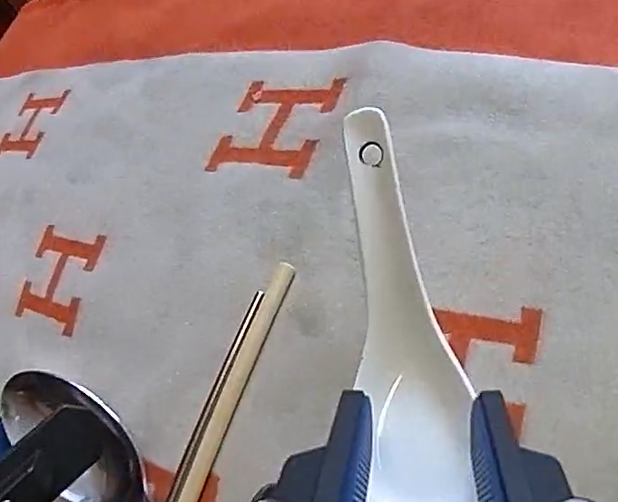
**In this picture, how far from the camera is point (472, 129)? Use cm. Reply in plain English.**
Estimated at 18.1 cm.

**Which is nearer to us in this shot, point (557, 497) or point (437, 246)? Reply in plain English.**
The nearer one is point (557, 497).

**Camera-to-point (397, 266) range? Use cm. Reply in plain English.**
I'd estimate 14.9 cm.

